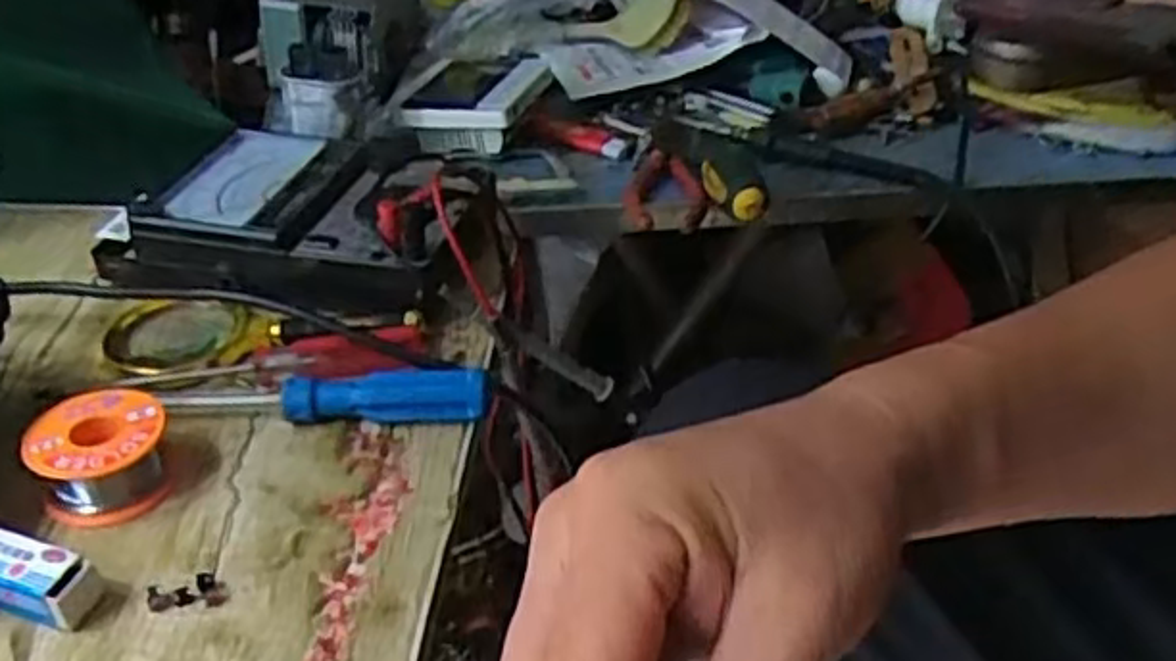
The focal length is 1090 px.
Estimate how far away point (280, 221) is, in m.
0.57
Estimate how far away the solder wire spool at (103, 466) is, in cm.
44.7
